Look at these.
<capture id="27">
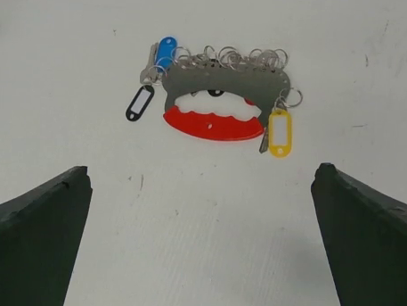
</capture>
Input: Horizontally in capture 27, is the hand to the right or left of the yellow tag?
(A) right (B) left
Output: (B)
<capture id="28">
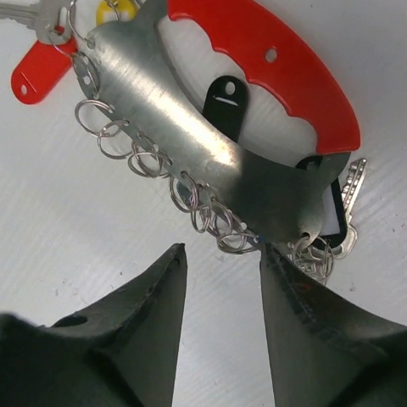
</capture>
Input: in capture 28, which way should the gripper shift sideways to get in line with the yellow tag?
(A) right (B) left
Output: (B)
